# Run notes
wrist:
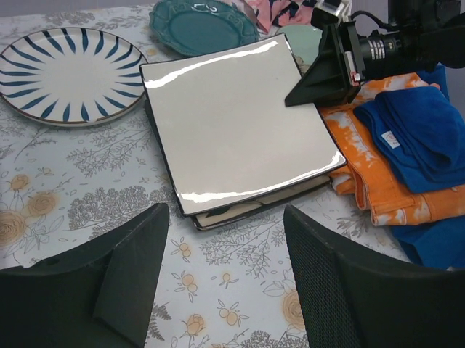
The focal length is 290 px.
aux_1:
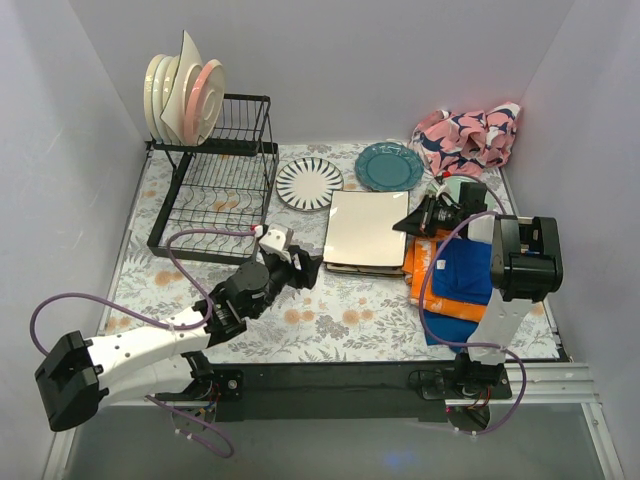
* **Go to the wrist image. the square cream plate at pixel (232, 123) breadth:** 184 mm
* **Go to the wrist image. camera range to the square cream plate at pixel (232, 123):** 365 mm
